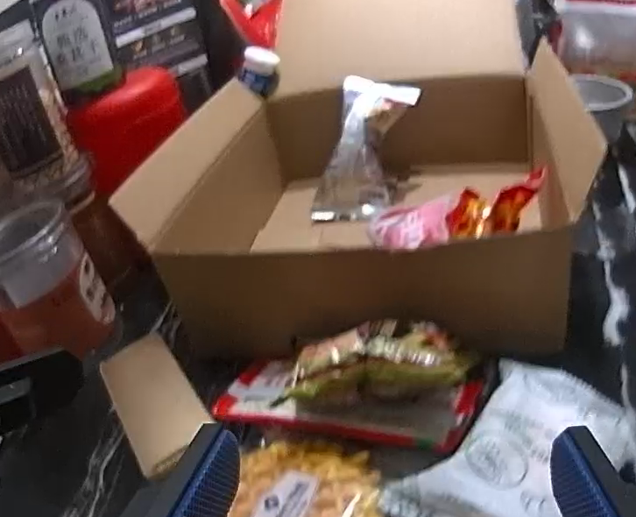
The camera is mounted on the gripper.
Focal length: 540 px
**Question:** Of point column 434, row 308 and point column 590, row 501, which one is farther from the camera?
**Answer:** point column 434, row 308

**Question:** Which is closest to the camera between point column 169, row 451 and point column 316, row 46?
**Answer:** point column 169, row 451

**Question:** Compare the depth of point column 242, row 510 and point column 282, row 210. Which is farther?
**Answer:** point column 282, row 210

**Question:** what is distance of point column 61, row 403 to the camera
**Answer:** 5.9 inches

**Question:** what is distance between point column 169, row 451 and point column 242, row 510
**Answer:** 2.0 inches

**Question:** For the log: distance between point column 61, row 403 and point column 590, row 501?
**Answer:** 5.7 inches

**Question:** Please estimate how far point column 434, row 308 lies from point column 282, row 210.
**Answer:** 9.5 inches

